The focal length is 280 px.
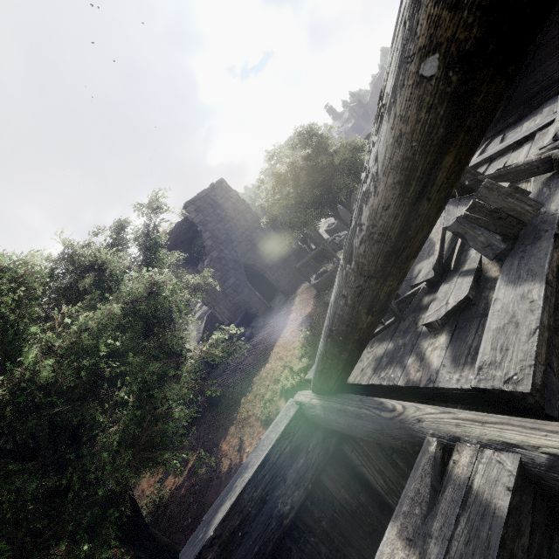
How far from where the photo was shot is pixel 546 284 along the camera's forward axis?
2.45 metres

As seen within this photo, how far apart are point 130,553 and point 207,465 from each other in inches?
122

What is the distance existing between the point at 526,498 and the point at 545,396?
0.71 meters

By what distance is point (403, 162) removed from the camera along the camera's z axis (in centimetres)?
108

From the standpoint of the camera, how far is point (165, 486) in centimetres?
898

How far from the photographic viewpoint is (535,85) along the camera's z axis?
7141mm

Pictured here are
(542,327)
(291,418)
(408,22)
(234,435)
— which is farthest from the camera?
(234,435)

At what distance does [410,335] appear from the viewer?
343cm

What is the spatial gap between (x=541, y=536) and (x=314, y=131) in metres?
17.0

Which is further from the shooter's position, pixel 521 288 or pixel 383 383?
pixel 383 383

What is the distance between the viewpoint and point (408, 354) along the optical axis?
3189mm

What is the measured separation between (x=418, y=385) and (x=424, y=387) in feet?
0.18

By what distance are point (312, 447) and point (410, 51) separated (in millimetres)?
4013

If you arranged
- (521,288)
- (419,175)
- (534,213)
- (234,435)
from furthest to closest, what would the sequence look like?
1. (234,435)
2. (534,213)
3. (521,288)
4. (419,175)

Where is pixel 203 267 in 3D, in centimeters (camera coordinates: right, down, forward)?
(-523, -81, 1914)

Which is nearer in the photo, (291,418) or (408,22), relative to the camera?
(408,22)

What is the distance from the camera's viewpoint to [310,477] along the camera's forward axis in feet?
11.5

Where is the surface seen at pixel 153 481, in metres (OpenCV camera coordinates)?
(-4.50, 7.21, 9.96)

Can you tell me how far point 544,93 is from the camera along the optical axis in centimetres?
711

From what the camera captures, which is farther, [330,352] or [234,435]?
[234,435]

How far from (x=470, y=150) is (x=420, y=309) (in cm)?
305

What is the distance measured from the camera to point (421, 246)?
1434mm

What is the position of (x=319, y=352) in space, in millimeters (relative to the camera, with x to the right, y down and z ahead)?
(415, 761, 2916)
